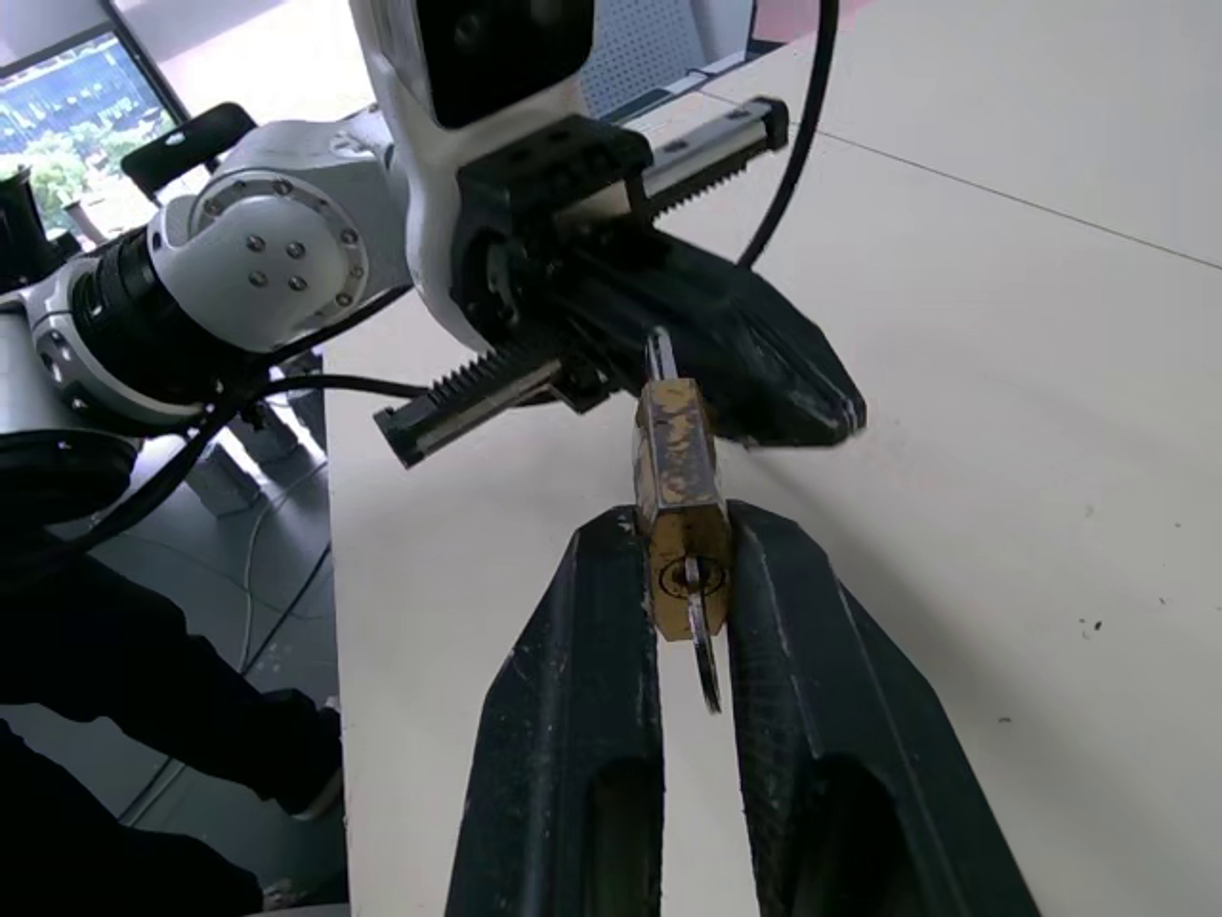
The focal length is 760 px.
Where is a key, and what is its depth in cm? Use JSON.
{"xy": [701, 648], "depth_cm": 9.0}
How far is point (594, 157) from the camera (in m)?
0.159
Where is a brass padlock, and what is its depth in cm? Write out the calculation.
Pixel: (680, 505)
Edge pixels: (640, 526), (725, 517)
Span in pixels = sqrt((725 - 640)**2 + (526 - 517)**2) = 85 px
Actual span ~ 1.0 cm
Distance = focal length * actual span / span in pixels = 760 * 1.0 / 85 = 8.9 cm
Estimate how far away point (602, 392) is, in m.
0.178
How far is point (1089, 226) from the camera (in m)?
0.335
